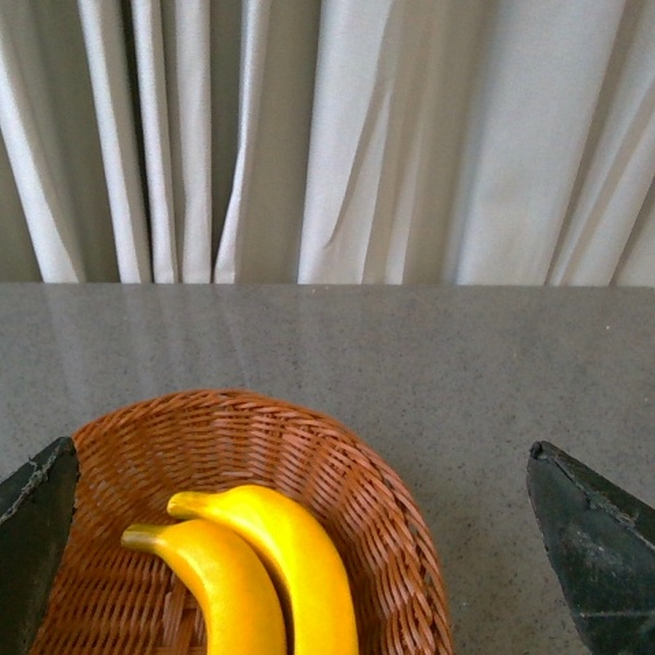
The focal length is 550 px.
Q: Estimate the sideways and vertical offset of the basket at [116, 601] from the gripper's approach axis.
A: Left: 9.0 cm, then down: 22.0 cm
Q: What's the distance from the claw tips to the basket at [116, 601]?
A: 26.4 cm
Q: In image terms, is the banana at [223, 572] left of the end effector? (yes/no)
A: Yes
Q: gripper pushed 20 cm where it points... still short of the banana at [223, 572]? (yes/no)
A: No
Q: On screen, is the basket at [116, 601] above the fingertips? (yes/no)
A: No
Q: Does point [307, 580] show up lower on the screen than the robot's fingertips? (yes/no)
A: Yes
